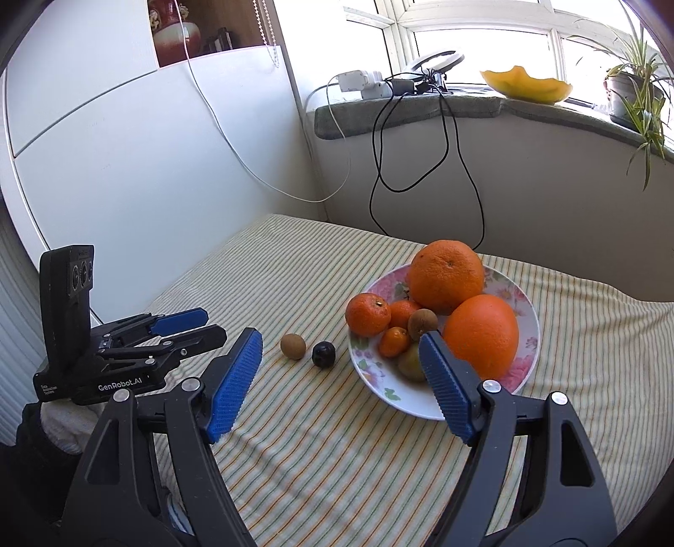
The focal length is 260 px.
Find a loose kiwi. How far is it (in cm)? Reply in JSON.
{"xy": [292, 346], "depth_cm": 24.4}
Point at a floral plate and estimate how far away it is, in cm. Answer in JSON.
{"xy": [528, 332], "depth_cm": 17.6}
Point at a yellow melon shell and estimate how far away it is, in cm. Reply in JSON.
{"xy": [526, 86], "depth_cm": 25.0}
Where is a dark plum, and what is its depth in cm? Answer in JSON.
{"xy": [323, 354], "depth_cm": 22.9}
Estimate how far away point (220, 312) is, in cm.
33.1
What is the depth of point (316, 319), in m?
0.288
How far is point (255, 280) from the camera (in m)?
0.374
